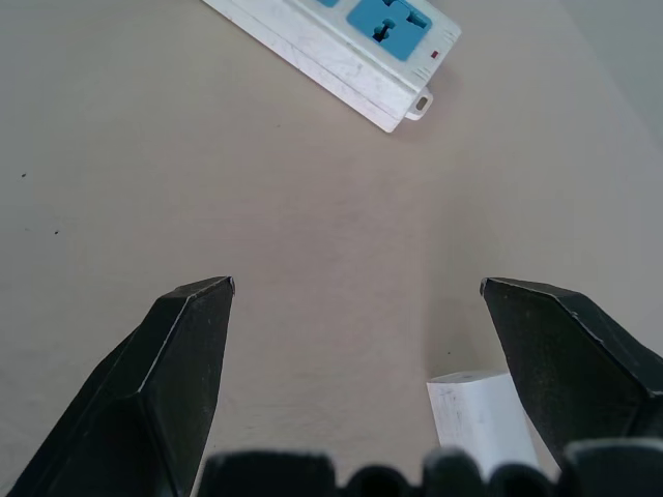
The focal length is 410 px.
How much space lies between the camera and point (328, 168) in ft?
0.710

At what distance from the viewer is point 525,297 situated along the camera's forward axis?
8.5 centimetres

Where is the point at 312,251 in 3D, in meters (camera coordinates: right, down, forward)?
(-0.006, 0.002, 0.201)

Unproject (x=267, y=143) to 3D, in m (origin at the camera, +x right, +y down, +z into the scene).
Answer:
(-0.030, -0.053, 0.210)

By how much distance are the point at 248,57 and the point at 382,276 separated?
138mm

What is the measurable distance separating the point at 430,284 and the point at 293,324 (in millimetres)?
77

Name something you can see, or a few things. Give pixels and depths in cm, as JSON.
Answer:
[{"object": "charger", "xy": [482, 419], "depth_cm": 16.1}]

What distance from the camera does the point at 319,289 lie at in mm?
197

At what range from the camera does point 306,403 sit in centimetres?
18.0

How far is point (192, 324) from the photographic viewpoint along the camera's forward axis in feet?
0.246

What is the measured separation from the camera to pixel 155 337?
67mm

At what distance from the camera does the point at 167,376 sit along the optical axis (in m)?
0.064

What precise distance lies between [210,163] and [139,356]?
14.8cm

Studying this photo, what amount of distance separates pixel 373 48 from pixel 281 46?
50mm

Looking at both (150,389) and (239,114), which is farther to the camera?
(239,114)

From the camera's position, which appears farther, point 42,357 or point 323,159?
point 323,159

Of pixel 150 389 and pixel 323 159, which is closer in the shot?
pixel 150 389

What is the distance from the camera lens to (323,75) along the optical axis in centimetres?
21.6
